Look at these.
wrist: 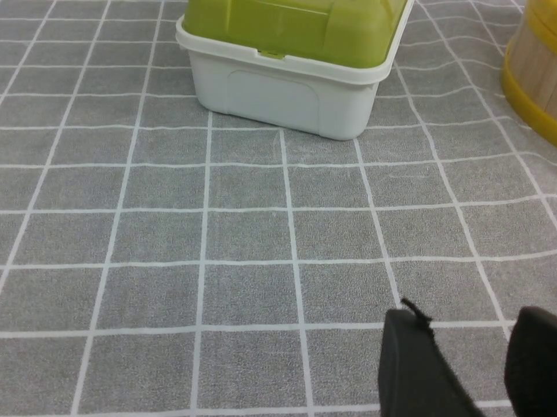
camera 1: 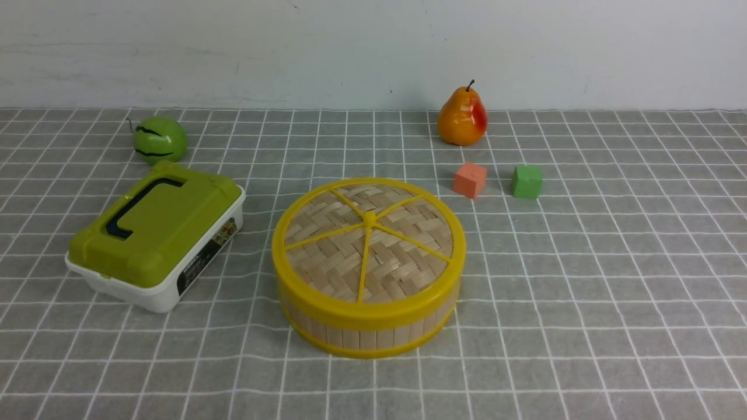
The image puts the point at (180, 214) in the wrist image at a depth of 29.2 centimeters.
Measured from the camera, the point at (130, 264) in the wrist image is 26.3 centimeters away.
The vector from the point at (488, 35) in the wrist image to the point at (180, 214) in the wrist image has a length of 33.6 centimeters.
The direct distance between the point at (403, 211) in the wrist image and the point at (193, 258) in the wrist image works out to 12.1 centimeters.
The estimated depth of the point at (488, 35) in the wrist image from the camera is 47.0 centimeters.
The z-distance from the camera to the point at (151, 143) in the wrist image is 34.0 centimeters.
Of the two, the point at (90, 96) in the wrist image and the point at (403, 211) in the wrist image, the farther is the point at (90, 96) in the wrist image.
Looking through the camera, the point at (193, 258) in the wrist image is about 26.8 centimeters away.
